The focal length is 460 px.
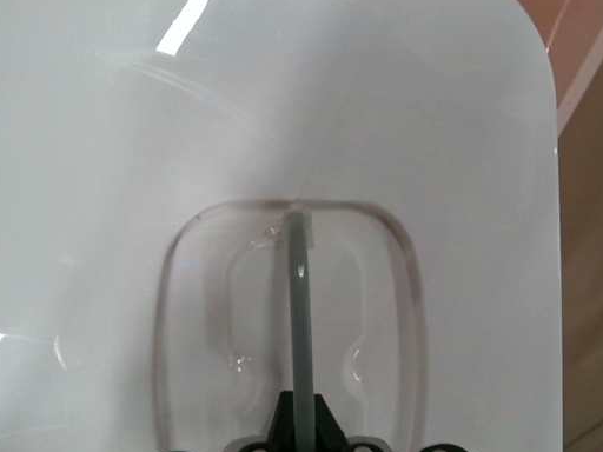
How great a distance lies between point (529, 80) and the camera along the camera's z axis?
0.24 metres

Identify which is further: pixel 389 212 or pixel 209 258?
pixel 389 212

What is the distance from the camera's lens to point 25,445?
0.582ft

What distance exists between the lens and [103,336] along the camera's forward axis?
18.4 centimetres

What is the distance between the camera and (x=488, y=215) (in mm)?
241

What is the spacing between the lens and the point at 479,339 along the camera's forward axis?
0.817 feet

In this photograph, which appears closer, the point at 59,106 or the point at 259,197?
the point at 59,106

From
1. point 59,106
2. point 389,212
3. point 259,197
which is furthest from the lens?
point 389,212

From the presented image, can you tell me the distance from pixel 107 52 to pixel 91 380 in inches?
4.95

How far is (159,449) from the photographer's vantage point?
7.42 inches

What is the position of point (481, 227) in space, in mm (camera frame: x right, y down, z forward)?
(97, 1, 241)

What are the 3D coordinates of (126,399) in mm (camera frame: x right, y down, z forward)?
(-71, 70, 186)

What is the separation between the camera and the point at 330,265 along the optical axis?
8.42 inches

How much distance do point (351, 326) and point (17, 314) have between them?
138 millimetres

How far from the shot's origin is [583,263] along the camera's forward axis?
19.91 inches

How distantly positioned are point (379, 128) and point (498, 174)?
0.07 m

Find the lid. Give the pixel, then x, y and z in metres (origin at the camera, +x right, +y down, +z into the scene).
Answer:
[249,112], at (-0.022, -0.048, 0.199)

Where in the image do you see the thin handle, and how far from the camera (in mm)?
[300,300], 152 mm

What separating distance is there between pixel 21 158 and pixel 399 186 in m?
0.16
